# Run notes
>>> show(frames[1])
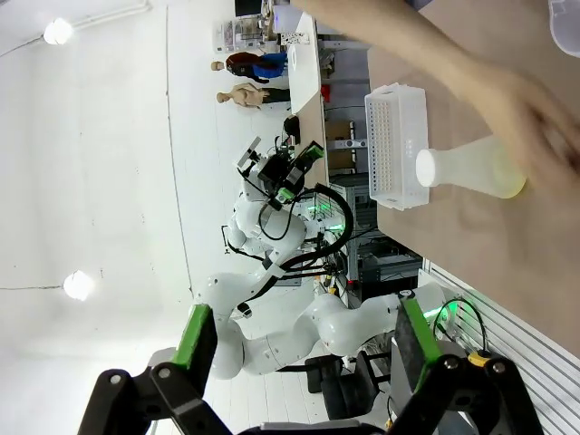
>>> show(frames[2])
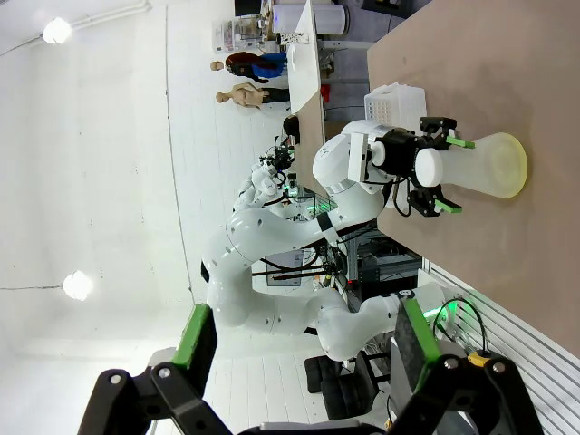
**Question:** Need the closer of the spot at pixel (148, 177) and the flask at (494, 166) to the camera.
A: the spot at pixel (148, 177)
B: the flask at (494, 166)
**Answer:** B

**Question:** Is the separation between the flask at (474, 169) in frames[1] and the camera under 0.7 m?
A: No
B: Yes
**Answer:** B

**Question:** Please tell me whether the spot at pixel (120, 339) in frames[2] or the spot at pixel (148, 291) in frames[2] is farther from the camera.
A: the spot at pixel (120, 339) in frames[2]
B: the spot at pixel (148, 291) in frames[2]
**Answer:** B

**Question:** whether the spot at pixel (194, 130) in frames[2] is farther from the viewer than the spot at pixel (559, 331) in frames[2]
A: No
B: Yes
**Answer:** B

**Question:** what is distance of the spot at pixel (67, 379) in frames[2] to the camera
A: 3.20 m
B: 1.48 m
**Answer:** A

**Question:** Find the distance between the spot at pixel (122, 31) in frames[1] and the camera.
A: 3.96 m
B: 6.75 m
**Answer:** A

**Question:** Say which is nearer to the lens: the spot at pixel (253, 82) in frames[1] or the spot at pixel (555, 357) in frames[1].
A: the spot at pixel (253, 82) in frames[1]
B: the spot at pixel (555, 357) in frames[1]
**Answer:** B

